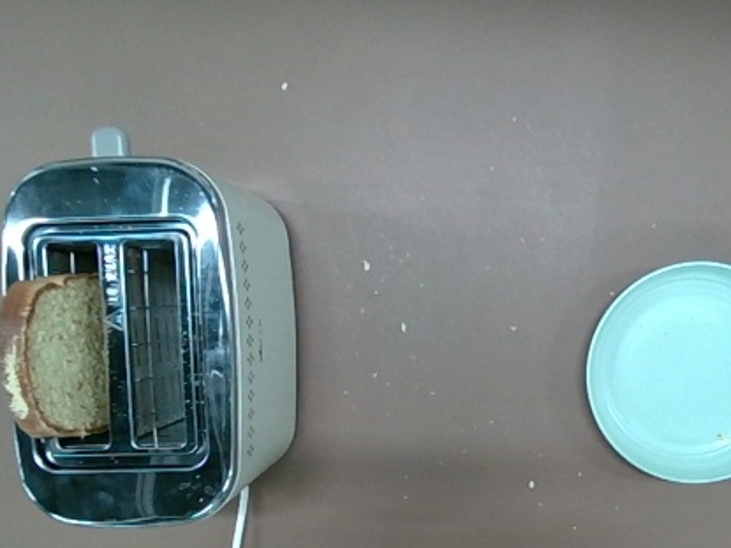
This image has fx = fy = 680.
### Is the horizontal gap from the blue plate at pixel x=700, y=369 to the right edge bigger than half the image width?
no

### For the quickest grab of the toaster, should the gripper parked at the right or left edge of the picture be used?
left

